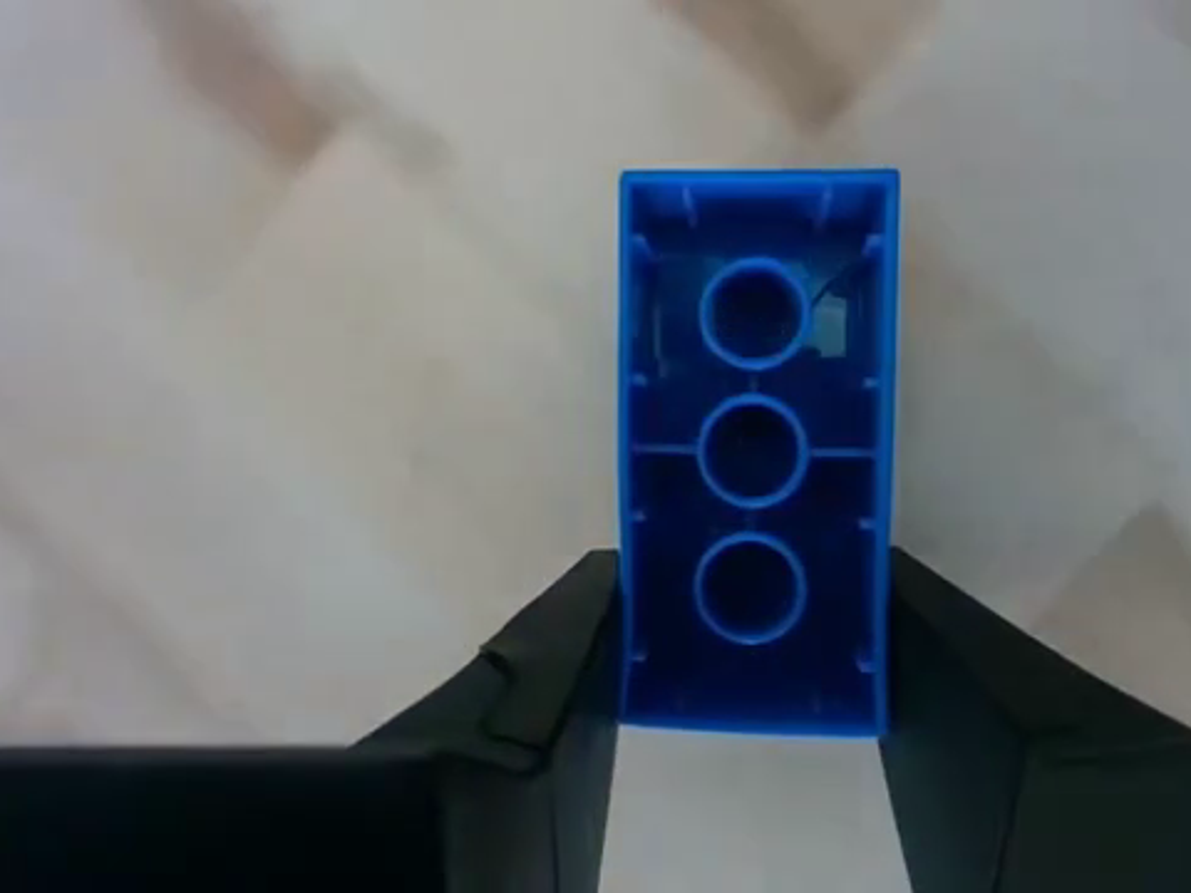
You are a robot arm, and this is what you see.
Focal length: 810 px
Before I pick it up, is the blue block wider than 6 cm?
No.
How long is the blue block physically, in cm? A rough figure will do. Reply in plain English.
Best guess, 6 cm.
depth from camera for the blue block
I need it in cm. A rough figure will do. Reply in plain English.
About 9 cm.
